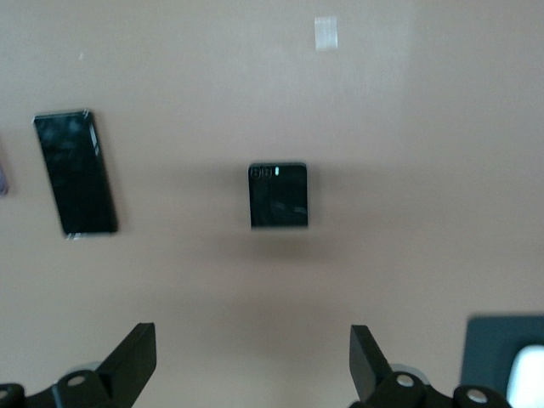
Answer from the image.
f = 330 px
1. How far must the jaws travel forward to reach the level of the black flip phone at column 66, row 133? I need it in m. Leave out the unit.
0.245
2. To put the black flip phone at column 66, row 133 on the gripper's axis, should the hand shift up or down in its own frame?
up
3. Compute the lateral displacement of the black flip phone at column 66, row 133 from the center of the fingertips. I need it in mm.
left: 243
